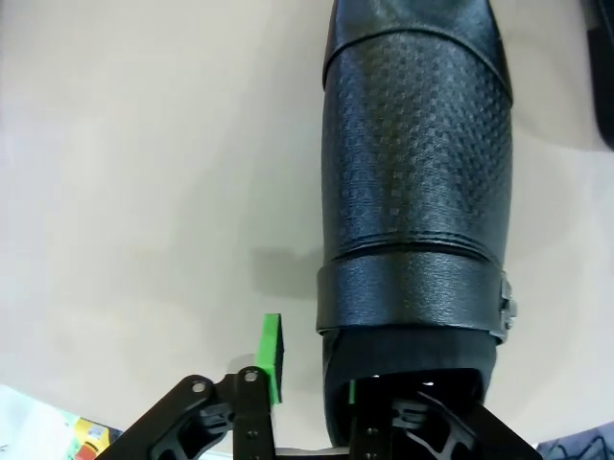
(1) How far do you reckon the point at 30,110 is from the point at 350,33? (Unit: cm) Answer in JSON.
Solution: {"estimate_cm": 21.2}
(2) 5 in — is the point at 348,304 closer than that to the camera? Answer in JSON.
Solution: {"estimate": true}
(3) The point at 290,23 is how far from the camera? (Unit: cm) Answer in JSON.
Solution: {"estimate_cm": 14.4}
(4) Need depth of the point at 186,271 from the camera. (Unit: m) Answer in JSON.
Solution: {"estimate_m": 0.203}
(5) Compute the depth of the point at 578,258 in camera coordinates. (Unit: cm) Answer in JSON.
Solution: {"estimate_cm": 17.4}
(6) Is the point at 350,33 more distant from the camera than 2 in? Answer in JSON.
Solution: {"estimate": true}
